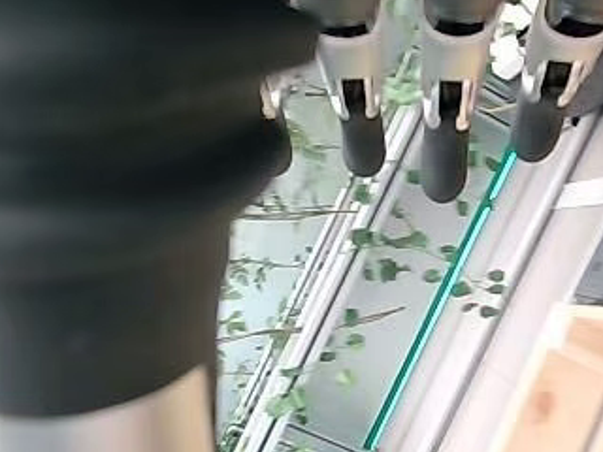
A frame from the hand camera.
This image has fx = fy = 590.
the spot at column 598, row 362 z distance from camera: 0.36 m
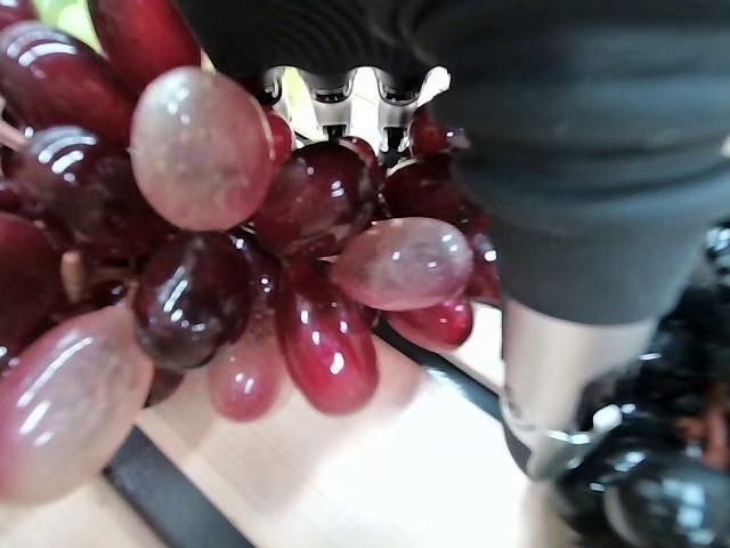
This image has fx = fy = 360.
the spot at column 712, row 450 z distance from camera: 0.10 m
